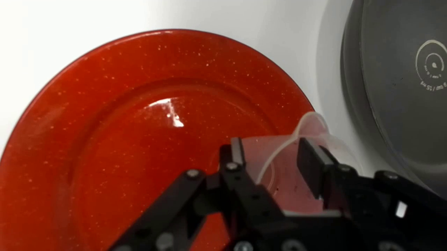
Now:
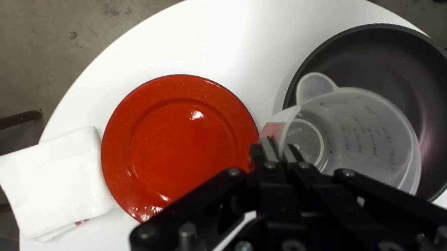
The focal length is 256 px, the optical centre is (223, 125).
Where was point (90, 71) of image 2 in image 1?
out of view
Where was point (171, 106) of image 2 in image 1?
[141, 100]
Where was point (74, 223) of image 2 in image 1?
out of view
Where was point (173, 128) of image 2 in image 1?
[156, 144]
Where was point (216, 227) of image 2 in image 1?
on the gripper
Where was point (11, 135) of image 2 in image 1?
out of view
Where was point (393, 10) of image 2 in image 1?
out of view
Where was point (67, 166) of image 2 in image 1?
out of view
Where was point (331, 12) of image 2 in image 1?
out of view
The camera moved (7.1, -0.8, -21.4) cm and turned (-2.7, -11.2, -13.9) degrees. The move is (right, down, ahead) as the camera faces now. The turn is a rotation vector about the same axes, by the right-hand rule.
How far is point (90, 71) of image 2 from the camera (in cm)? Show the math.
Match in image 1: out of view, so can't triangulate
Depth by eye ≈ 43.5 cm
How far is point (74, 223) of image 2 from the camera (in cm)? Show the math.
Match in image 1: out of view, so can't triangulate
Depth by eye ≈ 43.2 cm
